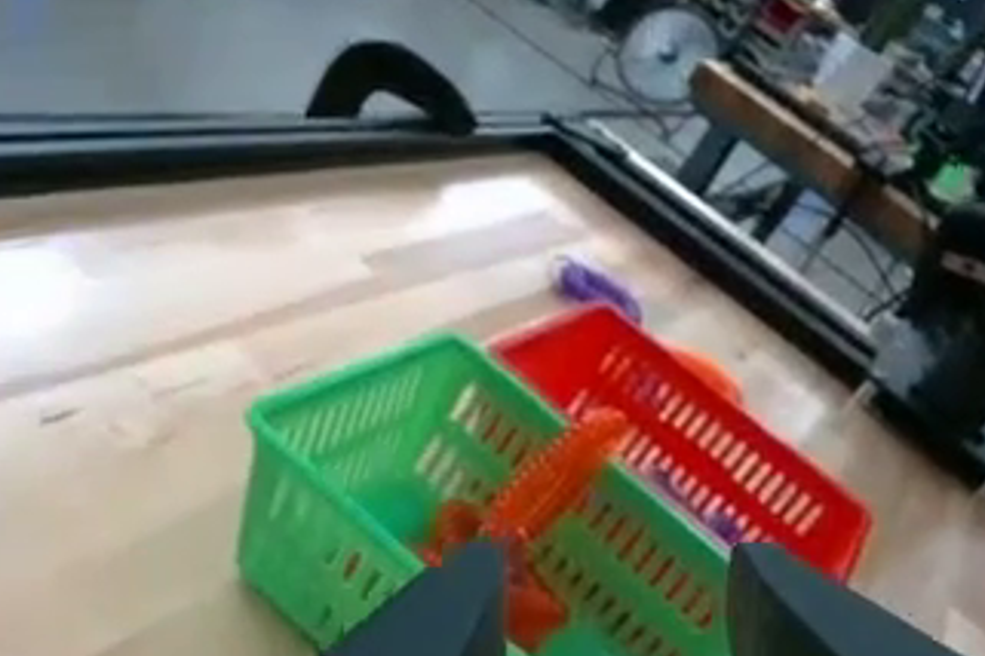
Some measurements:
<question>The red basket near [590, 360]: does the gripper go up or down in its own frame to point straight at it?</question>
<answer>Down.</answer>
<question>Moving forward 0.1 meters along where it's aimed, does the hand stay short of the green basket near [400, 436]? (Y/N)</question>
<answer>Y.</answer>
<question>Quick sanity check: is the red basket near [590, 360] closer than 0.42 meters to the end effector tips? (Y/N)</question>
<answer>Y.</answer>
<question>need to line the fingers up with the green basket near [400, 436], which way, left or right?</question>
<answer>Left.</answer>
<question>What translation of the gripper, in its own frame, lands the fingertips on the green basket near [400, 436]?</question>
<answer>0.063 meters left / 0.069 meters down / 0.228 meters forward.</answer>
